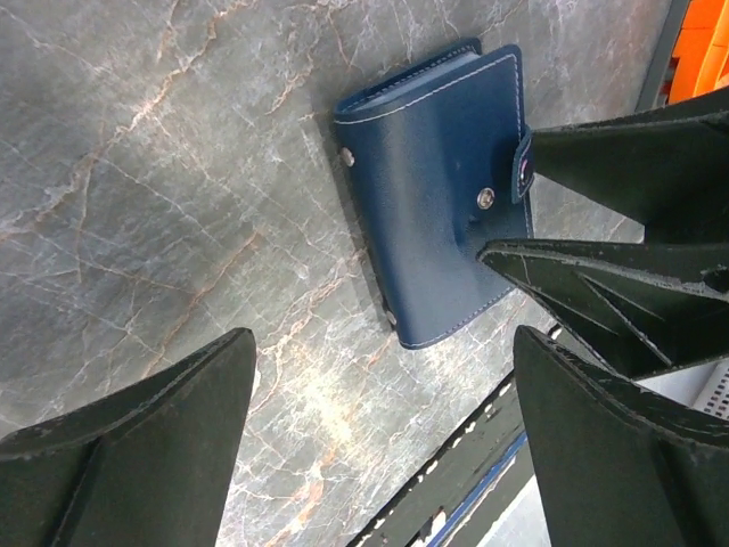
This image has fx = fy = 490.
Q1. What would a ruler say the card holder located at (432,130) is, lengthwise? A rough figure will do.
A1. I'd guess 4 in.

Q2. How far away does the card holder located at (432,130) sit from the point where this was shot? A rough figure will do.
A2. The camera is 7 in from the card holder located at (432,130).

